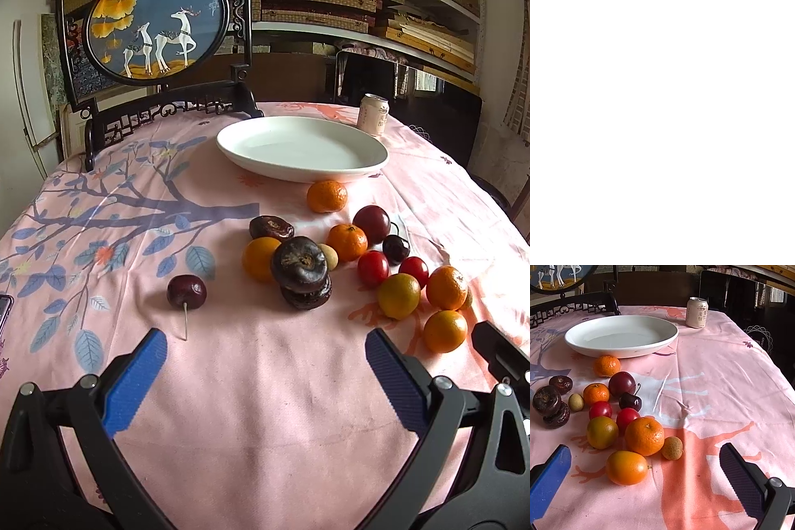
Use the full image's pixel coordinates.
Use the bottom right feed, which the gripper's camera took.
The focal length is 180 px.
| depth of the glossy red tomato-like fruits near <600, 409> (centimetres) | 21.4 |
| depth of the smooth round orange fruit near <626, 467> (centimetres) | 15.0 |
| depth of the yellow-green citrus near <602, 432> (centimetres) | 18.1 |
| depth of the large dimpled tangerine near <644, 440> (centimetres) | 16.6 |
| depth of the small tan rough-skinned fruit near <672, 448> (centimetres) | 17.7 |
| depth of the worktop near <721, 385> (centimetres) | 28.7 |
